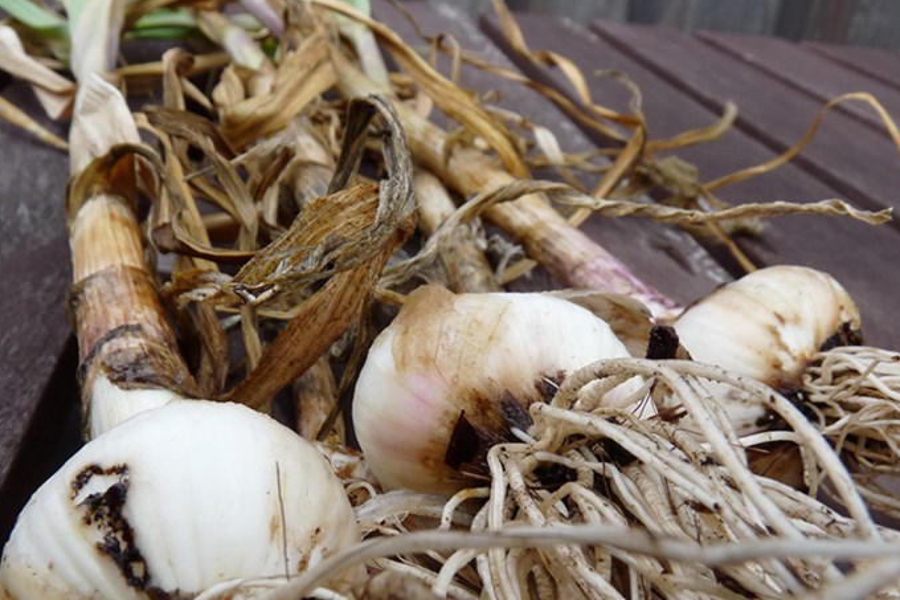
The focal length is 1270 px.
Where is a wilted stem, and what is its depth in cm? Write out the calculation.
Location: (516, 213)
Edge pixels: (339, 73), (662, 311)
Apparent size = √((662 - 339)² + (311 - 73)²) = 401 px
True size ≈ 11.0 cm
Distance = focal length × true size / apparent size = 1270 × 11.0 / 401 = 34.8 cm
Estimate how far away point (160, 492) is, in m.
0.198
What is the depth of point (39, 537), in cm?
19.8
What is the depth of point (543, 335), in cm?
23.8
